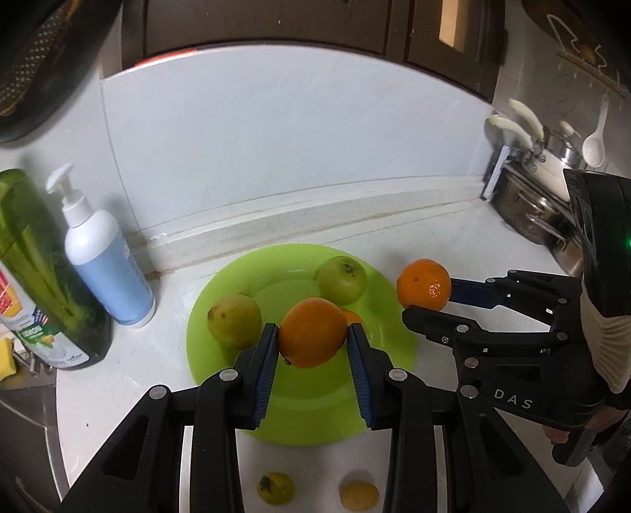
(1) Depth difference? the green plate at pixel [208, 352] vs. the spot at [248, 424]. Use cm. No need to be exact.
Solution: 13 cm
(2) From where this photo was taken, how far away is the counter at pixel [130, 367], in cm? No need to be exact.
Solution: 18 cm
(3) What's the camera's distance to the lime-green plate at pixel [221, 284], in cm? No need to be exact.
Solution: 25 cm
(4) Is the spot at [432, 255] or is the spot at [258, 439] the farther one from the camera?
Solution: the spot at [432, 255]
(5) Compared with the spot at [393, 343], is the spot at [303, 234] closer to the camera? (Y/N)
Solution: N
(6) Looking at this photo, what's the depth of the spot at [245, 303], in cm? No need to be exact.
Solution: 20 cm
